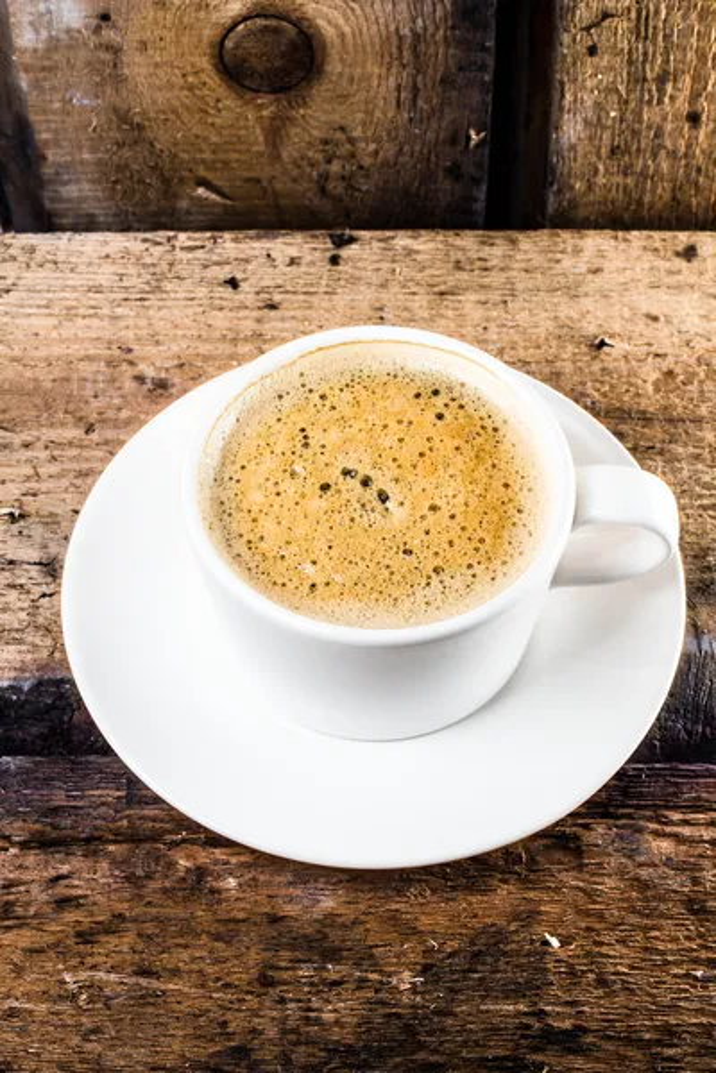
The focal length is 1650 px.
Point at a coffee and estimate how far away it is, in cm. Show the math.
Location: (375, 485)
Edge pixels: (203, 478), (543, 492)
Span in pixels = sqrt((543 - 203)^2 + (492 - 478)^2) = 340 px
Actual span ≈ 7.7 cm
Depth = focal length * actual span / span in pixels = 1650 * 7.7 / 340 = 37.4 cm
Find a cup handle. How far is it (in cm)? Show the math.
Location: (618, 526)
Edge pixels: (577, 583), (654, 476)
Span in pixels = sqrt((654 - 577)^2 + (583 - 476)^2) = 132 px
Actual span ≈ 2.9 cm
Depth = focal length * actual span / span in pixels = 1650 * 2.9 / 132 = 36.2 cm
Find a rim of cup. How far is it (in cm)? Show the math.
Location: (394, 633)
Edge pixels: (183, 498), (573, 490)
Span in pixels = sqrt((573 - 183)^2 + (498 - 490)^2) = 390 px
Actual span ≈ 8.5 cm
Depth = focal length * actual span / span in pixels = 1650 * 8.5 / 390 = 36.0 cm
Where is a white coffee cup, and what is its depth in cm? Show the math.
Location: (462, 641)
Edge pixels: (237, 659), (663, 483)
Span in pixels = sqrt((663 - 237)^2 + (659 - 483)^2) = 461 px
Actual span ≈ 10.0 cm
Depth = focal length * actual span / span in pixels = 1650 * 10.0 / 461 = 35.8 cm
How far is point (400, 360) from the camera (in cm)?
40.2
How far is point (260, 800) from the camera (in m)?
0.361
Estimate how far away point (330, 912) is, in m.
0.376
